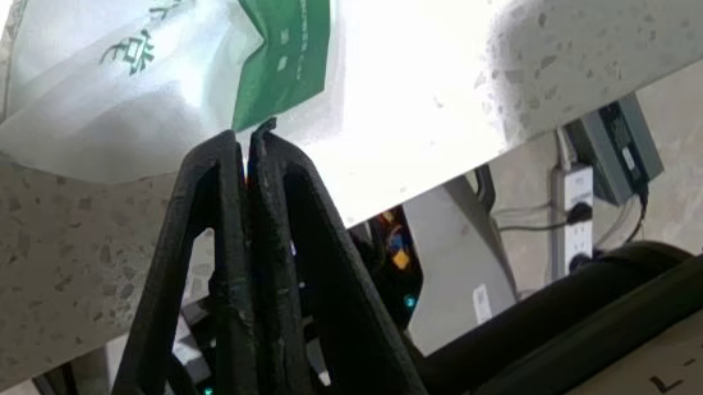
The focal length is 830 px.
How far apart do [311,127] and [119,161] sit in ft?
0.146

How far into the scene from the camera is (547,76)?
223mm

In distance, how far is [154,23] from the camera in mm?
144

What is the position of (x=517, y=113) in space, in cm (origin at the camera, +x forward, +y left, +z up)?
(22.3, -4.0, 2.1)

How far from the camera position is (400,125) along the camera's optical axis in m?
0.207

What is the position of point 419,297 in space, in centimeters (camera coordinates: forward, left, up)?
(108.6, -8.0, -12.6)

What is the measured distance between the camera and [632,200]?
1481 mm

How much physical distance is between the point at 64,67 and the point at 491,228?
968 millimetres

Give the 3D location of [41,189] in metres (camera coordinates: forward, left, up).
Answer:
(0.169, 0.066, 0.002)

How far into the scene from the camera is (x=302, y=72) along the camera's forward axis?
0.528ft

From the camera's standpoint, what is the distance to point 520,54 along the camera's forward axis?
0.710 ft

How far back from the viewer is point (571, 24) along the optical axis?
22.1 centimetres

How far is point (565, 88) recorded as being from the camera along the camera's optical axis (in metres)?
0.227

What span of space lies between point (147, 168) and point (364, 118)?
65mm

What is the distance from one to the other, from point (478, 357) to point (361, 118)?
250mm

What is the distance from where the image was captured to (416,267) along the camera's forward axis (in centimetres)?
107.2
